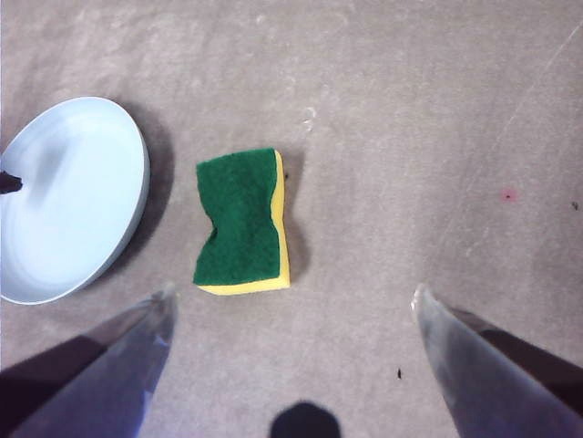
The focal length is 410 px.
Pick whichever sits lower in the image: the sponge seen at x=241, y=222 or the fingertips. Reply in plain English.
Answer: The fingertips are lower in the image.
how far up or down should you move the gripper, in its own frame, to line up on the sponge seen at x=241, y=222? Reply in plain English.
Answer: It's 34 millimeters down.
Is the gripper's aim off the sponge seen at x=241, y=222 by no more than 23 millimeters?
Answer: no
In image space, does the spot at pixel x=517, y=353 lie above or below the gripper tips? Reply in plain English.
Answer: In the picture, the spot at pixel x=517, y=353 is below the gripper tips.
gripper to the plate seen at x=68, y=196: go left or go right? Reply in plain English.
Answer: For the plate seen at x=68, y=196, it's left.
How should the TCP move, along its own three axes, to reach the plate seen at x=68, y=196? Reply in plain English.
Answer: It's 222 millimeters left, 53 millimeters down and 265 millimeters forward.
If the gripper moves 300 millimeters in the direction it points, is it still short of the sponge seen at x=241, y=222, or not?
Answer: no
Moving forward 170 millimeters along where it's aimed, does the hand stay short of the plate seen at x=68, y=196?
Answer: yes
